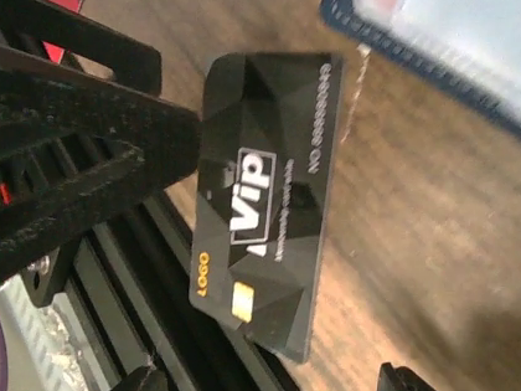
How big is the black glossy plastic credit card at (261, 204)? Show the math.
Actual size ≈ 8.5 cm
Opposite edges: (249, 337), (276, 54)
Size in the image = √((276 − 249)² + (337 − 54)²) = 284 px
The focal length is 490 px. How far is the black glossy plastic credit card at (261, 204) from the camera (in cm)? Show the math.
Depth = focal length × actual size / size in the image = 490 × 8.5 / 284 = 14.7 cm
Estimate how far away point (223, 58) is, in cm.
14.8
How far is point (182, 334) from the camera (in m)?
0.18
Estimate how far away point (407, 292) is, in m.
0.11
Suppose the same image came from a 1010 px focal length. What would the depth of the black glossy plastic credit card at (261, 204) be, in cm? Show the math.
Depth = focal length × actual size / size in the image = 1010 × 8.5 / 284 = 30.2 cm
